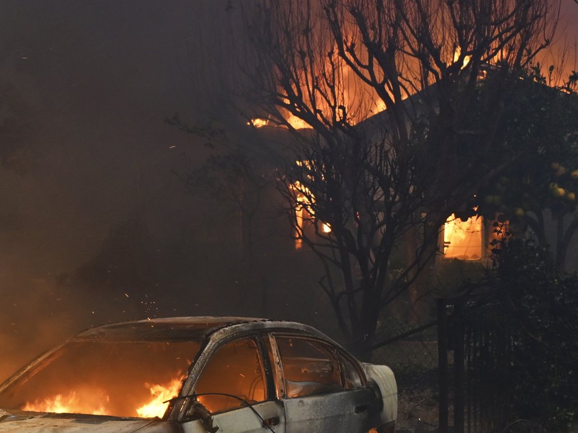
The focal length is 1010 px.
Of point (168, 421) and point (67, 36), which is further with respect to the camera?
point (67, 36)

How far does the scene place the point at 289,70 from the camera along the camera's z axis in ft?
49.8

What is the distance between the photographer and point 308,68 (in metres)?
15.1

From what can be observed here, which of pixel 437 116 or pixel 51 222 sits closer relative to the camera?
pixel 437 116

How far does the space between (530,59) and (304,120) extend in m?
3.28

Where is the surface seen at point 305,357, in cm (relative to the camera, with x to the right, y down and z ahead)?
(13, 111, 791)

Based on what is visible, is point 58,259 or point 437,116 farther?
point 58,259

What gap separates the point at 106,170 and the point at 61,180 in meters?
1.19

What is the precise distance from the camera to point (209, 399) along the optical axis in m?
6.39

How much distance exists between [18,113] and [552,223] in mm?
14034

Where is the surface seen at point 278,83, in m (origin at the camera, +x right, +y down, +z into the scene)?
(-0.18, -2.03, 15.60)

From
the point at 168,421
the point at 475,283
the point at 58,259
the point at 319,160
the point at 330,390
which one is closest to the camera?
the point at 168,421

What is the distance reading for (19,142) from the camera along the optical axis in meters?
26.1

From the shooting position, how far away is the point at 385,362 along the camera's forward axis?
14401 mm

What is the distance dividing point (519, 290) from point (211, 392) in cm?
461

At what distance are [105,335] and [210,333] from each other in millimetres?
860

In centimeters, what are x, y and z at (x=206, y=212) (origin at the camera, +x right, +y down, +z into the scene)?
(-205, -11, 2498)

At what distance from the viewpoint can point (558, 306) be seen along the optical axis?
10.6m

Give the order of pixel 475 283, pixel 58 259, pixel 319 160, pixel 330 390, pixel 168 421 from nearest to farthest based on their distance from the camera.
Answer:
pixel 168 421, pixel 330 390, pixel 475 283, pixel 319 160, pixel 58 259

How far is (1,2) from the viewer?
1107 inches

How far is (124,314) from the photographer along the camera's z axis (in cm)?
2243

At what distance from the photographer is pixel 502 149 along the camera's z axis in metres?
19.0

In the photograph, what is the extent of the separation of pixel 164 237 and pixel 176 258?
651mm
